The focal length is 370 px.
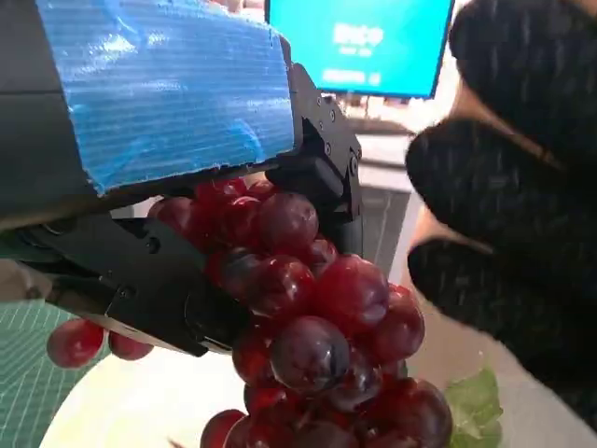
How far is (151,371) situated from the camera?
0.287m

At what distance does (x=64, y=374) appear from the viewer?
0.320 metres

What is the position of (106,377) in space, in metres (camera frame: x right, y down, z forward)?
(-0.131, 0.104, 0.249)

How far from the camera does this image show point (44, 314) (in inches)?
15.24

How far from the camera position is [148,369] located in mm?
285

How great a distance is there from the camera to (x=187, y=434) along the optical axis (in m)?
0.272

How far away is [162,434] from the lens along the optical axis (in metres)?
0.267

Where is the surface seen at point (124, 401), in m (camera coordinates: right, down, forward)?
(-0.124, 0.126, 0.259)

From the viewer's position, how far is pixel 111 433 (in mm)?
242

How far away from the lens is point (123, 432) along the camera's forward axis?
25.0cm

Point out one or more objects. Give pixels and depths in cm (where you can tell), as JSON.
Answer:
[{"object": "green leaf", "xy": [475, 401]}, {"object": "grapes", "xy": [318, 322]}, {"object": "plate", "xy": [131, 406], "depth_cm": 26.4}]
